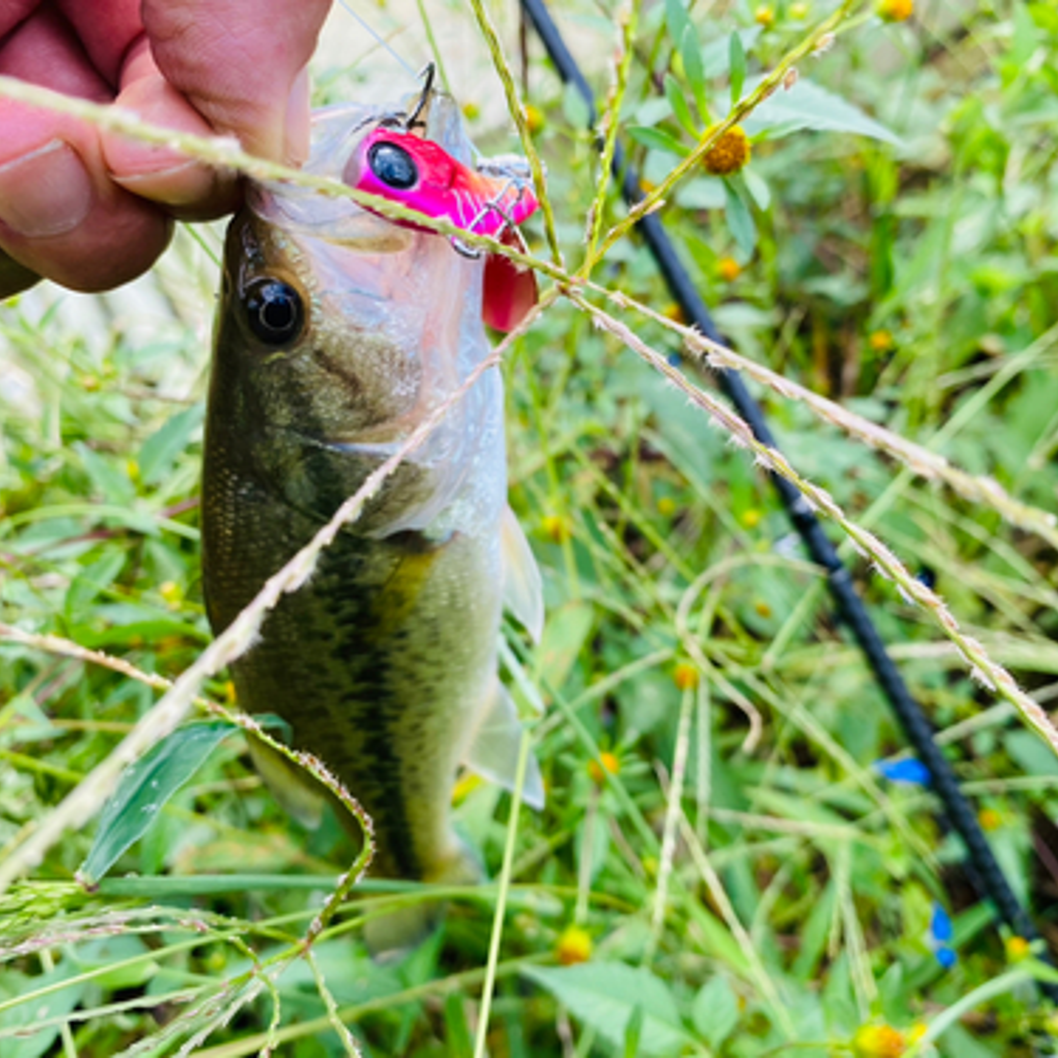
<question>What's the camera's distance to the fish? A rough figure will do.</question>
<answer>approx. 242 millimeters</answer>
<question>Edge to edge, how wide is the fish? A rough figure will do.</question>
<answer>approx. 53 millimeters</answer>
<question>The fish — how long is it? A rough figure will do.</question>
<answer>approx. 145 millimeters</answer>
